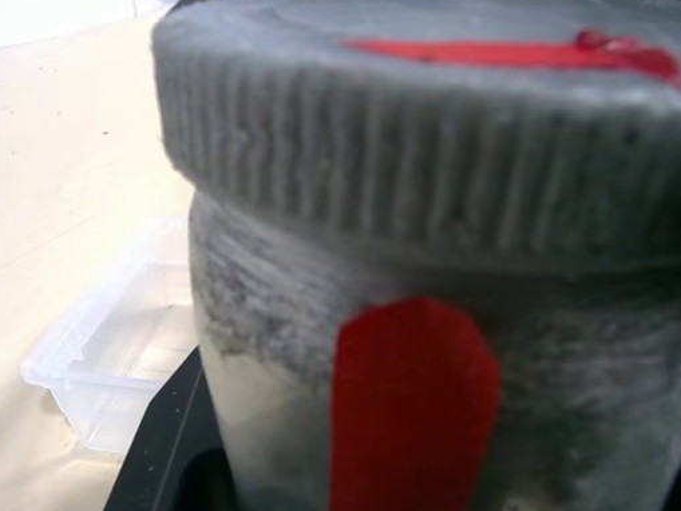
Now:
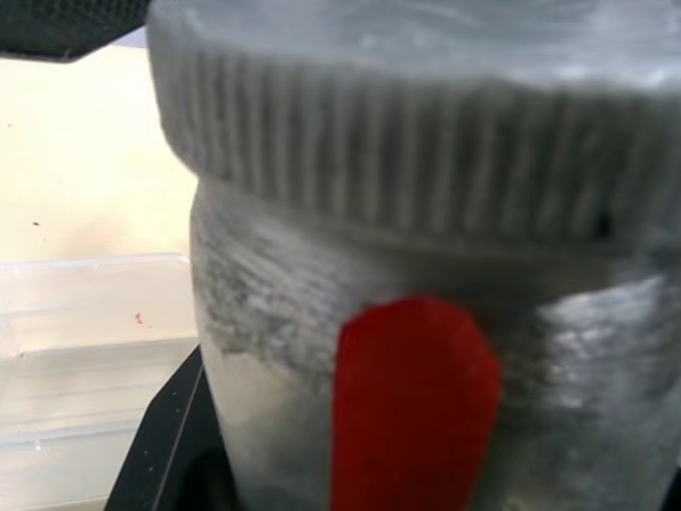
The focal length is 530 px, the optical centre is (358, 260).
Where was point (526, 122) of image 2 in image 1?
moved
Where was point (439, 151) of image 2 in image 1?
moved
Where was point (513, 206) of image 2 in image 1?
moved
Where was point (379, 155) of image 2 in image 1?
moved
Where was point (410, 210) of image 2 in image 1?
moved
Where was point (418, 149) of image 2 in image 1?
moved
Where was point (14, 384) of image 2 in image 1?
[159, 333]
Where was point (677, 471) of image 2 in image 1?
on the gripper
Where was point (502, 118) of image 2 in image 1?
moved
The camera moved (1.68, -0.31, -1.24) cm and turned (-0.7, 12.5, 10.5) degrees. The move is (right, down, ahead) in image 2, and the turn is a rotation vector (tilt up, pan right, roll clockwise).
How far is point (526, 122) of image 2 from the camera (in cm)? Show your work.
In image 1: it moved, so can't triangulate
Depth by eye ~ 4.5 cm
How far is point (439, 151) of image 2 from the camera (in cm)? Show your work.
In image 1: it moved, so can't triangulate
Depth by eye ~ 4.7 cm
